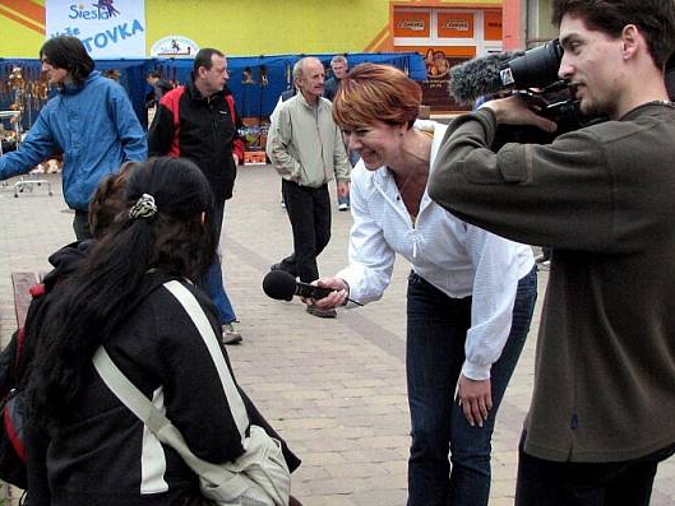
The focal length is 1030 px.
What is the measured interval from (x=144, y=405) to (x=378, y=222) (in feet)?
3.80

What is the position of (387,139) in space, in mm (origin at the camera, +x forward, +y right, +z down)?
(3152, 152, -347)

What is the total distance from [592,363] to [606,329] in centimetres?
8

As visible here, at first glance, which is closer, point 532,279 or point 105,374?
point 105,374

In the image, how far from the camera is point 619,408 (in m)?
2.21

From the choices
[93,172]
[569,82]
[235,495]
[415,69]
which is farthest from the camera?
[415,69]

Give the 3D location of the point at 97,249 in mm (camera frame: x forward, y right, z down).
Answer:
(2630, -614, -10)

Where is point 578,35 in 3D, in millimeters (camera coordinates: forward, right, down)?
(2114, 494, -447)

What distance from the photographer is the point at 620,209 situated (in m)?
2.05

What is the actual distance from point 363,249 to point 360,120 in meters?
0.56

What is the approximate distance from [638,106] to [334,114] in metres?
1.24

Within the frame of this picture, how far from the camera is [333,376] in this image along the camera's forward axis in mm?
6332

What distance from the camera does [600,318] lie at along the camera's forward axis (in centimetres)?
216

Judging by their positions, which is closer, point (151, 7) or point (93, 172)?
point (93, 172)

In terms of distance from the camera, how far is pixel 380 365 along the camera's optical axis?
260 inches

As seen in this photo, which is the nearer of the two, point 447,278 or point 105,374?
point 105,374

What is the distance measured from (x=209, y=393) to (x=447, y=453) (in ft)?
3.81

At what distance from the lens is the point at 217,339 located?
8.60 feet

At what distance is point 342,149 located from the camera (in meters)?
8.35

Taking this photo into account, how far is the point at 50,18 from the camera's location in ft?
79.0

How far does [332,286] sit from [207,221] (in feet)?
2.13

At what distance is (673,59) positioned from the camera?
7.27 ft

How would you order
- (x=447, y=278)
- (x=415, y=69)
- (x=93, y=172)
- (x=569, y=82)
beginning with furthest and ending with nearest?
(x=415, y=69), (x=93, y=172), (x=447, y=278), (x=569, y=82)
